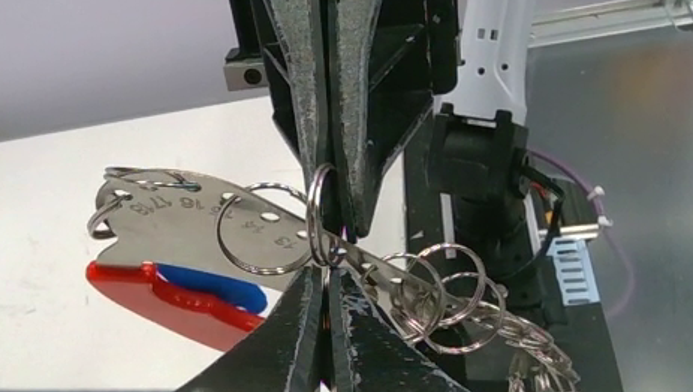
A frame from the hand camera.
please estimate depth for the point at [98, 65]
1. 87.3 cm 2. 189.0 cm
-> 1
please estimate depth for the point at [280, 316]
1. 6.6 cm 2. 11.2 cm
-> 2
please estimate depth for the point at [377, 240]
1. 36.8 cm 2. 65.3 cm
-> 2
please estimate depth for the point at [615, 385]
1. 50.9 cm 2. 26.2 cm 3. 192.5 cm 4. 99.0 cm
-> 1
please estimate depth for the point at [529, 307]
1. 56.5 cm 2. 32.3 cm
-> 1
please estimate depth for the point at [63, 367]
1. 63.8 cm 2. 91.8 cm
-> 1
